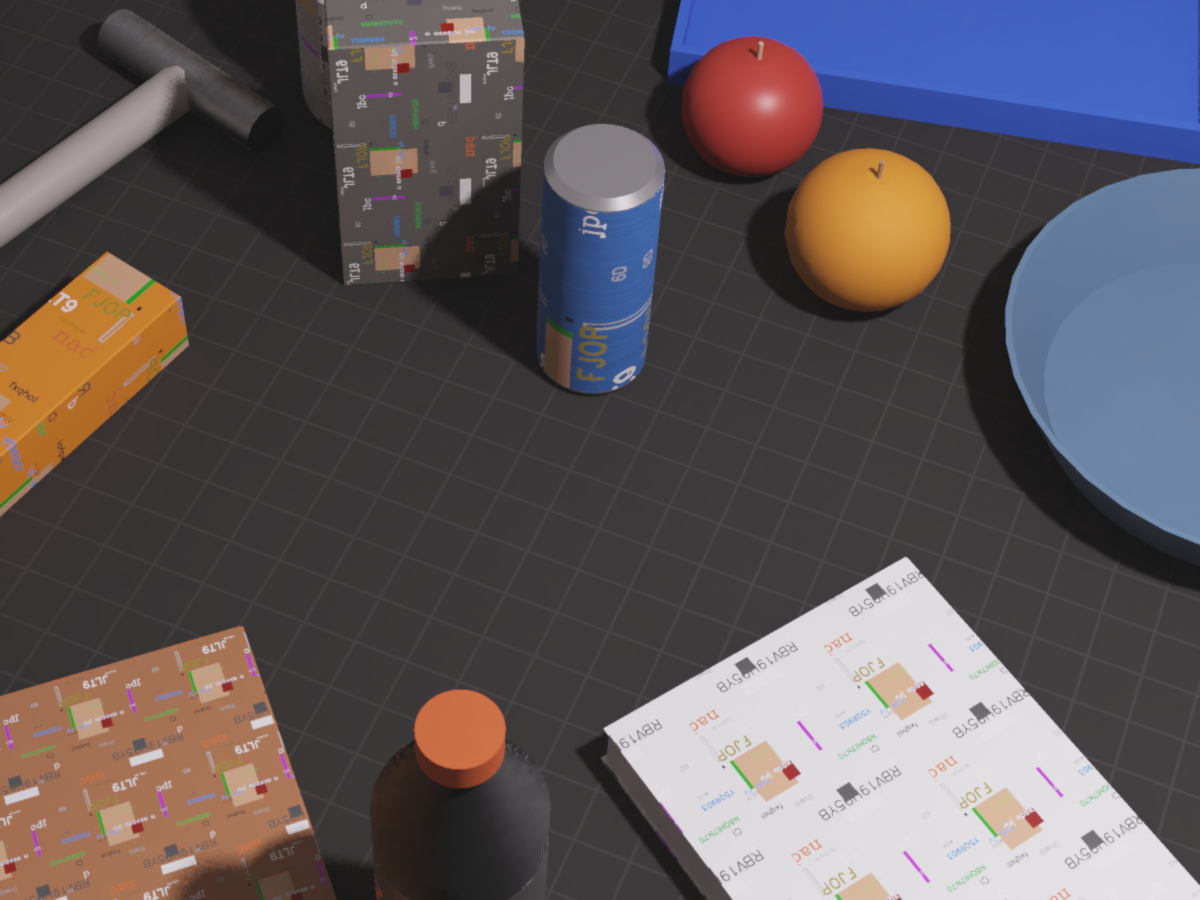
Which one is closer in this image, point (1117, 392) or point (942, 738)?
point (942, 738)

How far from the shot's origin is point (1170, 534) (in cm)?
95.2

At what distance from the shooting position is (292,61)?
3.818ft

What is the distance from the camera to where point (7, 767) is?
874 millimetres

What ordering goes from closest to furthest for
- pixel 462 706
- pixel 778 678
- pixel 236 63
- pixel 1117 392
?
pixel 462 706
pixel 778 678
pixel 1117 392
pixel 236 63

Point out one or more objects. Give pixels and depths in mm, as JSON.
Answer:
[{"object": "box", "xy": [426, 136], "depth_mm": 995}, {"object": "hammer", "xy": [137, 119], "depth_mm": 1101}]

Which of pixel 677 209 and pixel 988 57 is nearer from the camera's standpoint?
pixel 677 209

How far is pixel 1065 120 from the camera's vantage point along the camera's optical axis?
114.2 cm

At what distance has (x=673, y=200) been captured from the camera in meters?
1.12

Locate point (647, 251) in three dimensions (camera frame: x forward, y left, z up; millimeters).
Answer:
(967, -21, 88)

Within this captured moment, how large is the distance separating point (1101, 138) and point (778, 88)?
190 millimetres

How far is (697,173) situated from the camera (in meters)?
1.13

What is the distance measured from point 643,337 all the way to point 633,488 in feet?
0.24

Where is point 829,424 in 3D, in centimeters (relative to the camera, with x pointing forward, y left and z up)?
(103.3, -10.9, 1.2)

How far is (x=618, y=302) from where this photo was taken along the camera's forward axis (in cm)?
98.1

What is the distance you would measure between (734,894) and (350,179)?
37.9 cm

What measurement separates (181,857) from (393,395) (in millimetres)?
265

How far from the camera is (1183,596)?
98.3 centimetres
